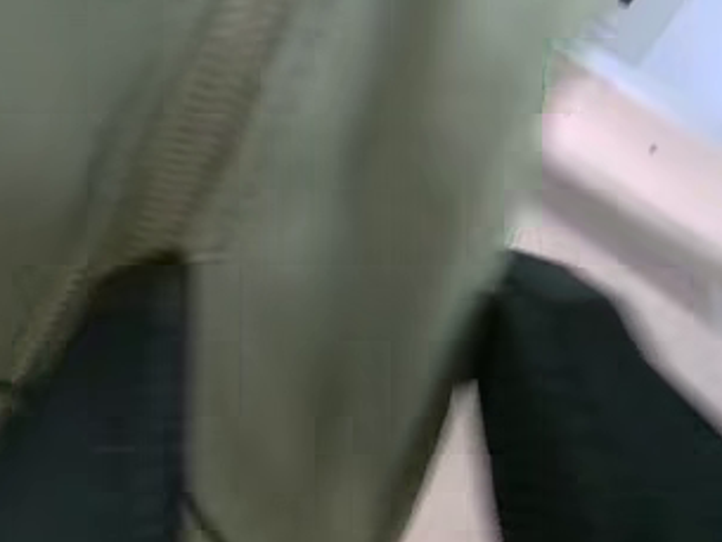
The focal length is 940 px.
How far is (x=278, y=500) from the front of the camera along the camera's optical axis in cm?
10.6

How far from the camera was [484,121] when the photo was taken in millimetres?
93

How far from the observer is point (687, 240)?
530 mm

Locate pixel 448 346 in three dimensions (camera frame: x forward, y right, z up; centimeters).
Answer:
(9.4, 0.8, -0.7)

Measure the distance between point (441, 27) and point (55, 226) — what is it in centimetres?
4.4

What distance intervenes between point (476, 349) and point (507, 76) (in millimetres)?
27

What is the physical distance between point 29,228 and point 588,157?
1.617 feet

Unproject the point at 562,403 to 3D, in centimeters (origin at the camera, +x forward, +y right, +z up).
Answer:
(7.6, 1.6, -1.0)

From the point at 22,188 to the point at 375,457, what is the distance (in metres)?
0.047

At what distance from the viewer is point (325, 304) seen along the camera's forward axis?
0.326ft

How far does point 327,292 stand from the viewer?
99 mm

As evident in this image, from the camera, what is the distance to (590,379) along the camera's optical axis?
7.8 centimetres

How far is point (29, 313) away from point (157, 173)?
2.2 centimetres

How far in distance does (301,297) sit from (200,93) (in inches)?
0.94

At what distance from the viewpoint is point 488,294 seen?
0.094m

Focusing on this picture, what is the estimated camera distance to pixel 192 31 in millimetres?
89

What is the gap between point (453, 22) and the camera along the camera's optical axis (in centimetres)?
9.2

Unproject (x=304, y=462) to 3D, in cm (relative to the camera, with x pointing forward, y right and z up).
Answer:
(10.4, -0.6, -2.1)
